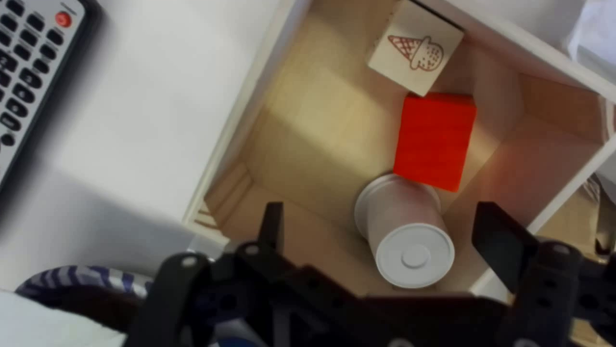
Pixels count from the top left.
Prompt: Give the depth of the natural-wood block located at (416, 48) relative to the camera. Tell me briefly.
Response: Looking through the camera, the natural-wood block located at (416, 48) is about 15.3 cm away.

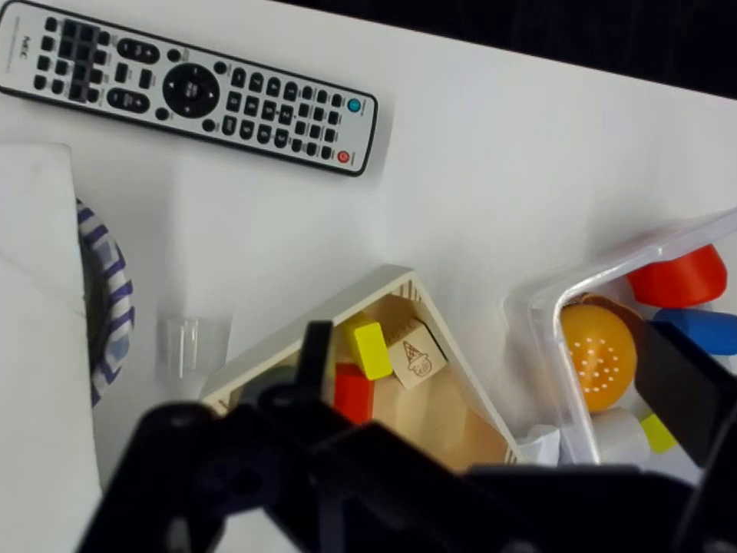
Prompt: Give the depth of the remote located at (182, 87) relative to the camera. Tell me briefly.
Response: Looking through the camera, the remote located at (182, 87) is about 31.9 cm away.

